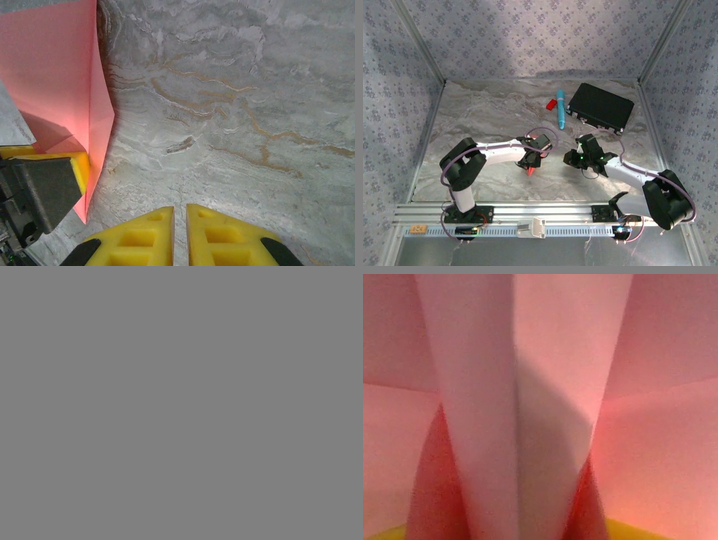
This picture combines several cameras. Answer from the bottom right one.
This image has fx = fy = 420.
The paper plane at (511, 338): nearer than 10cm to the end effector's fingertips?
yes
